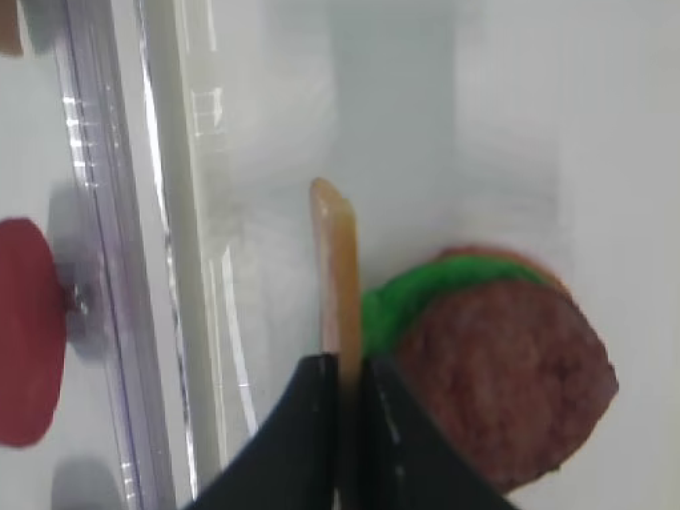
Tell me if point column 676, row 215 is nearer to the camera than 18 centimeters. no
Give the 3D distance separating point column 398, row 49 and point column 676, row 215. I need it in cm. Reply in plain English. The segment joining point column 398, row 49 and point column 676, row 215 has a length of 14.7 centimeters.
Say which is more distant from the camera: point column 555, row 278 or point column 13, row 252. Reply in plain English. Of point column 555, row 278 and point column 13, row 252, the one farther from the camera is point column 555, row 278.
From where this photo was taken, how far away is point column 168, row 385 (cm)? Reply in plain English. The distance between the lens and point column 168, row 385 is 28.4 centimeters.
